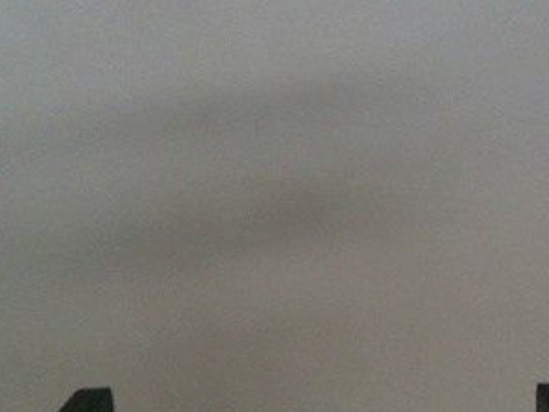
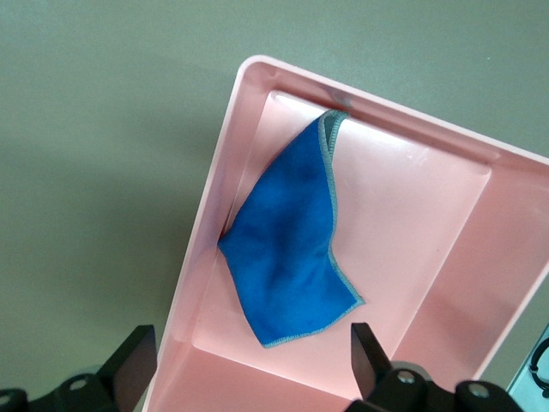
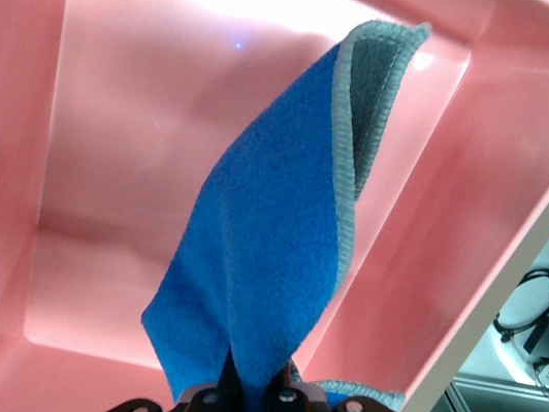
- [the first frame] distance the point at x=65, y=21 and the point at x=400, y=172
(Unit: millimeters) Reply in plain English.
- The real-world distance between the point at x=65, y=21 and the point at x=400, y=172 is approximately 316 millimeters.
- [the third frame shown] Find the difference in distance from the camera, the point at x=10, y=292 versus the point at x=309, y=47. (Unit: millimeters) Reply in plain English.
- The depth of the point at x=10, y=292 exceeds that of the point at x=309, y=47 by 35 millimeters.
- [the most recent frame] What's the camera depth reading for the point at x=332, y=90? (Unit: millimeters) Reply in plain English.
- The range from the camera to the point at x=332, y=90 is 128 millimeters.
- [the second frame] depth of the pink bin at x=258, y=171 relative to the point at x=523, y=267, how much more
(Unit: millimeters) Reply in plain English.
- The depth gap between the point at x=523, y=267 and the farther pink bin at x=258, y=171 is 84 millimeters.
